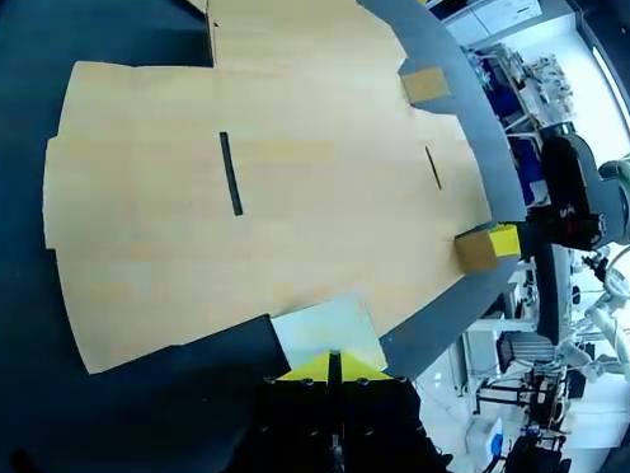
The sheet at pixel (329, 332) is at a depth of 12.1 centimetres.
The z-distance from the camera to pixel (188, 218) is 10.5 centimetres.
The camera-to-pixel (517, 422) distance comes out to 257.7 centimetres.
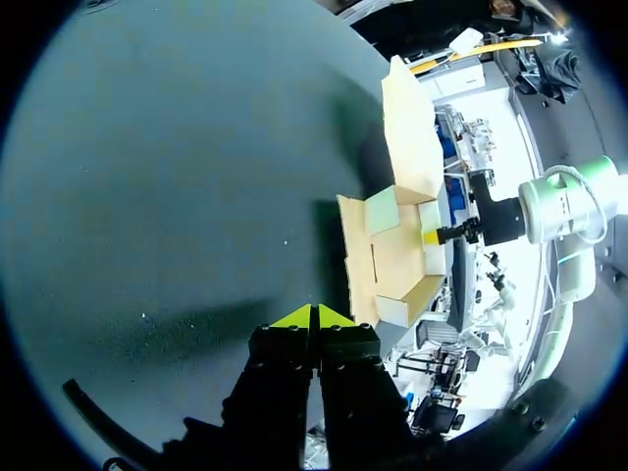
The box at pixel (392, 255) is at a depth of 24.8 centimetres.
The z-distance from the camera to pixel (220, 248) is 10.8 centimetres.
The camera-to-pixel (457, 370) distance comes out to 130.3 centimetres.
